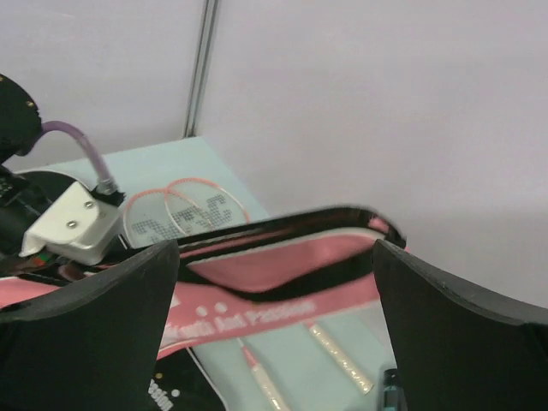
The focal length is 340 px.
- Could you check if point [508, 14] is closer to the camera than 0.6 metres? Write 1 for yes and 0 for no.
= 1
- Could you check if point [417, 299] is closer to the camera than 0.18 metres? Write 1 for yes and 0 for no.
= 1
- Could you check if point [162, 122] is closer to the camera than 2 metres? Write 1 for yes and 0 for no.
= 1
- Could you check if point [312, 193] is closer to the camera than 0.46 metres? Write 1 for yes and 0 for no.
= 0
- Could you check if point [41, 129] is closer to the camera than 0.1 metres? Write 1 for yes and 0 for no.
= 0
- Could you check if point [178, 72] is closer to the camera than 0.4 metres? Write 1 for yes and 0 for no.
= 0
